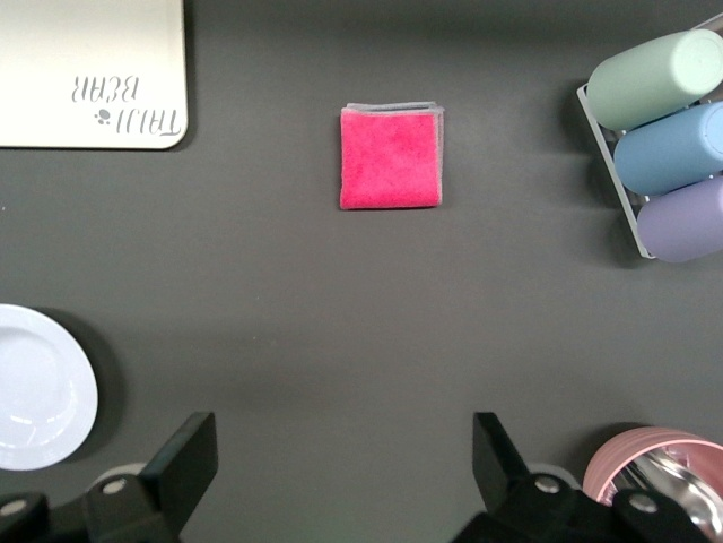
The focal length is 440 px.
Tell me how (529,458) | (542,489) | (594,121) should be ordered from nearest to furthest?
(542,489) → (594,121) → (529,458)

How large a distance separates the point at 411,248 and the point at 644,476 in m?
0.422

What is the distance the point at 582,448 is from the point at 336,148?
512 mm

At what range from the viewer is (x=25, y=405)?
582 millimetres

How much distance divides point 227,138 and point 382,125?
0.625ft

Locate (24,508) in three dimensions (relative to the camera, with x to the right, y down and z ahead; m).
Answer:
(-0.075, 0.051, 0.095)

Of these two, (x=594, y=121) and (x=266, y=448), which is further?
(x=266, y=448)

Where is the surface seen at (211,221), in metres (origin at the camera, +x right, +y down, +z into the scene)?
(-0.193, -0.066, 0.551)

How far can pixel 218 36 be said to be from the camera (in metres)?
0.519

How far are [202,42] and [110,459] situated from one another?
0.567 m

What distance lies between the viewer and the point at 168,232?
1.817 ft

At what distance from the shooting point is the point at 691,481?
21.82 inches

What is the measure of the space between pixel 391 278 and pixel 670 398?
40.4 centimetres

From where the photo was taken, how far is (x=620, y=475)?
563 millimetres

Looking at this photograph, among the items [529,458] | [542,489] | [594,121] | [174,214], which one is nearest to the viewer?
[542,489]

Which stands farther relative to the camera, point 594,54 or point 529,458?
point 529,458

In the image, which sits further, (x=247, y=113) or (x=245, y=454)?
(x=245, y=454)

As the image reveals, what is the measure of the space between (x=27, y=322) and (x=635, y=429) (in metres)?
0.782

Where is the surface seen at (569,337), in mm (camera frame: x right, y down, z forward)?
(266, 84, 564)

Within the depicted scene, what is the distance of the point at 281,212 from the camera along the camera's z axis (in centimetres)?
54.7

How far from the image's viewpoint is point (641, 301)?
1.821ft

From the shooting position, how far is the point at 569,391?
0.575 m

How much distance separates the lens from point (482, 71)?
0.519m
